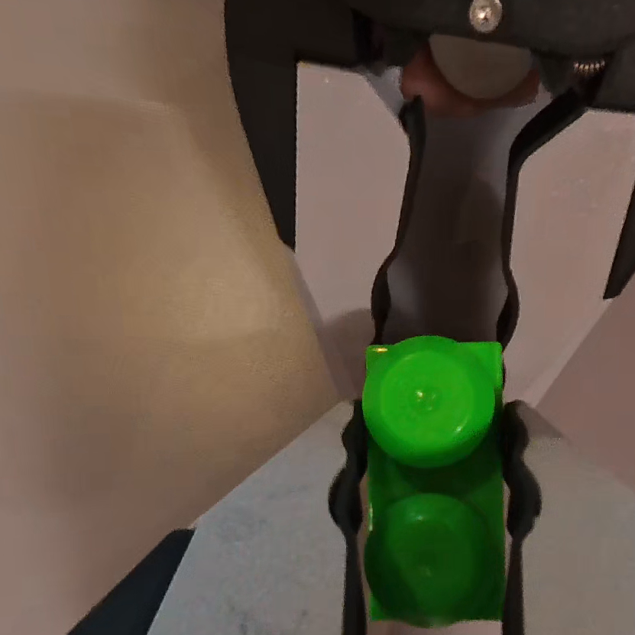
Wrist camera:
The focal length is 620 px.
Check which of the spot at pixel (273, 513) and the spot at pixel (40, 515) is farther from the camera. The spot at pixel (40, 515) is deeper.
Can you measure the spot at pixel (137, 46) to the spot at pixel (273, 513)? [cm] Approximately 20.2cm.
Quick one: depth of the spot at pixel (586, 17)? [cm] The depth is 11.6cm.
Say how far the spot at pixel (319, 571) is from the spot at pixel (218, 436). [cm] roughly 12.8cm
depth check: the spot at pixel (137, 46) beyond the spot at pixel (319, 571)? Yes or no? yes
